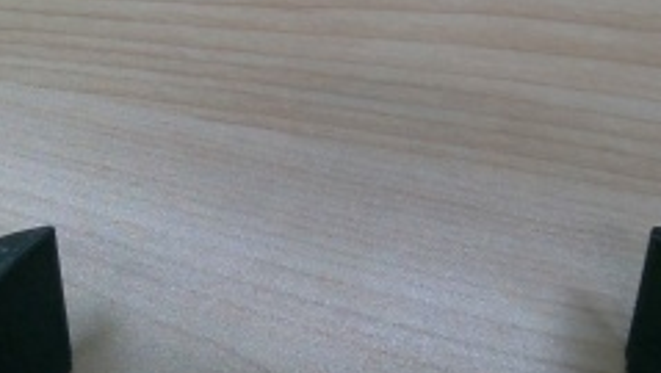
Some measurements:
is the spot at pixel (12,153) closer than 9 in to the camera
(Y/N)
Y
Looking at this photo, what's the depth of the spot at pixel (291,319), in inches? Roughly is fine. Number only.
4
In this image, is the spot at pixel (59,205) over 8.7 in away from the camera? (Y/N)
N
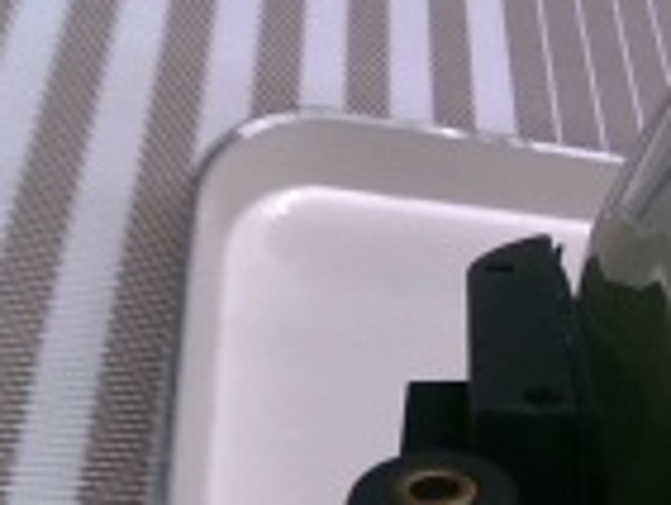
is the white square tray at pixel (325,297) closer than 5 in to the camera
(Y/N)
N
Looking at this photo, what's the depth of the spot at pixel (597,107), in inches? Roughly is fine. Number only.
11
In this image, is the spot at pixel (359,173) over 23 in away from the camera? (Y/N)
N
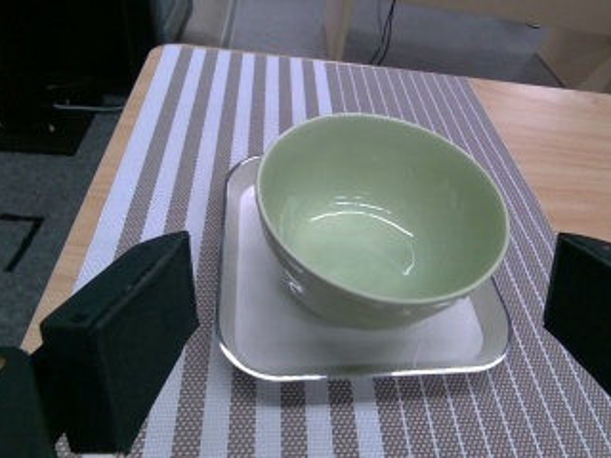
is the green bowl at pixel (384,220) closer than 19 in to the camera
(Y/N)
Y
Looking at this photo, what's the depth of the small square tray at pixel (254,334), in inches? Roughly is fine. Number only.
8
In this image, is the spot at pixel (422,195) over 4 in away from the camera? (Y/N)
Y
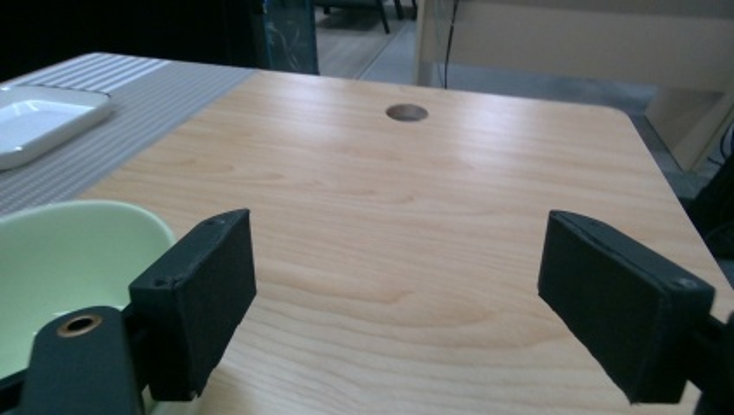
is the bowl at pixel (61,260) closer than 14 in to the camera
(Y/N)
Y
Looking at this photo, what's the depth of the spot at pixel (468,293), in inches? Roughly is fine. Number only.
9
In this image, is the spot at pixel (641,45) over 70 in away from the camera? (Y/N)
N
